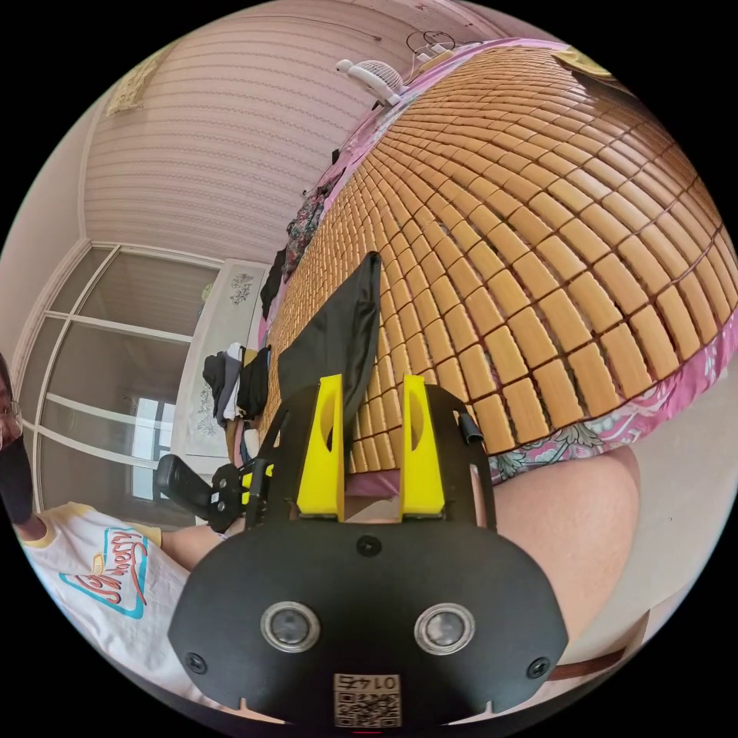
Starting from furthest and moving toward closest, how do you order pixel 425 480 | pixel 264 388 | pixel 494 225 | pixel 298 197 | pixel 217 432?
pixel 298 197
pixel 217 432
pixel 264 388
pixel 494 225
pixel 425 480

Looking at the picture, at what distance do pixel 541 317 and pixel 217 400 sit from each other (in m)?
1.338

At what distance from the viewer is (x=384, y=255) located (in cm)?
31.2

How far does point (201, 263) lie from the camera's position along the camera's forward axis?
1.794 meters

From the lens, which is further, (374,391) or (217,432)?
(217,432)

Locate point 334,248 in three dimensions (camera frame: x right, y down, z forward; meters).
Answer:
(-0.099, -0.374, 0.560)

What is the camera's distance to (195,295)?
1901 millimetres

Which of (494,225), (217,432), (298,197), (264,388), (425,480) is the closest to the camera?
(425,480)

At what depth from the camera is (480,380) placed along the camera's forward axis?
0.539 feet

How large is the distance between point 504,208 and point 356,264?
30.9 cm

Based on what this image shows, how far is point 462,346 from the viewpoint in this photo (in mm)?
183

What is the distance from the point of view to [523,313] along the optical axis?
0.137 m

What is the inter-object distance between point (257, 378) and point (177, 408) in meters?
0.893

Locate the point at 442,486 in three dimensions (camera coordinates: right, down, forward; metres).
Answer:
(0.024, 0.035, 0.062)

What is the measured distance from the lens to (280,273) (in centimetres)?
150.7

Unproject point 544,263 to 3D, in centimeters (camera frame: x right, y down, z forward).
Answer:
(13.9, -8.9, 12.1)

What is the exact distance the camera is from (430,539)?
44mm

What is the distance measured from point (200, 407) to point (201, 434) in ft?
0.665

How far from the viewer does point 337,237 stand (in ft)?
1.834

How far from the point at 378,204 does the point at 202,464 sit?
1701 millimetres

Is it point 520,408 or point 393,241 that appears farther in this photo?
point 393,241

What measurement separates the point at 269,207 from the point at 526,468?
248.5 cm

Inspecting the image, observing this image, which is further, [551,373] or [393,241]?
[393,241]
